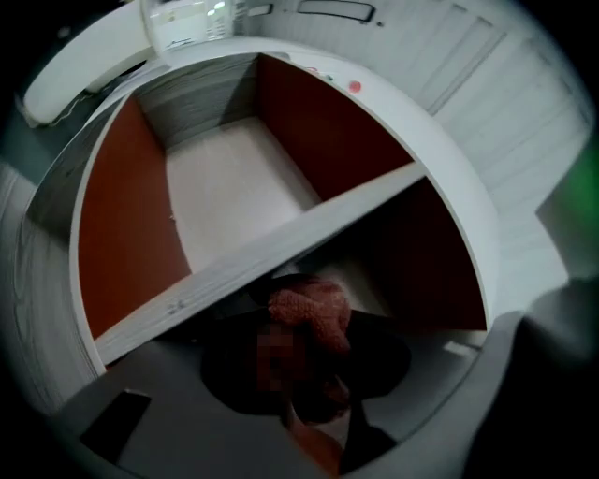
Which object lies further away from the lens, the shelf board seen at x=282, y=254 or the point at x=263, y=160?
the point at x=263, y=160
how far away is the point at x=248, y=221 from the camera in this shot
7.0 inches
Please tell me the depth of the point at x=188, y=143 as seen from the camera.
7.5 inches
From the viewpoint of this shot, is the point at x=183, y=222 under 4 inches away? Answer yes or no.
no
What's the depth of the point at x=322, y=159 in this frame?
6.4 inches
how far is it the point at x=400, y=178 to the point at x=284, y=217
5.8 inches
